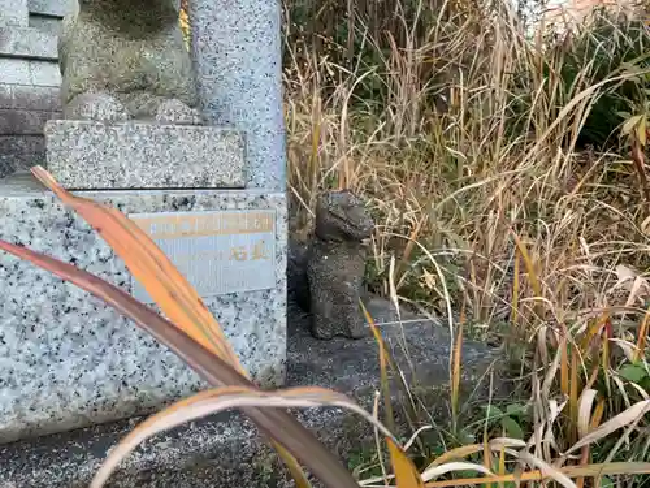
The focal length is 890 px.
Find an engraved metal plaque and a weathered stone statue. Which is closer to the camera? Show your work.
Engraved metal plaque: at (215, 249), depth ≈ 122.5 cm
Weathered stone statue: at (338, 266), depth ≈ 142.4 cm
Comparison: 122.5 < 142.4
Closer to the camera: engraved metal plaque
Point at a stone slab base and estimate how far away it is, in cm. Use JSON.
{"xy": [144, 156], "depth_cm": 120.3}
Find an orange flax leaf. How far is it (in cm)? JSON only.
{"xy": [150, 268], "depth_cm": 76.6}
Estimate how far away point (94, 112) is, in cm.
120.5
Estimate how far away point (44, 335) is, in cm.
113.1
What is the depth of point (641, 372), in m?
1.277
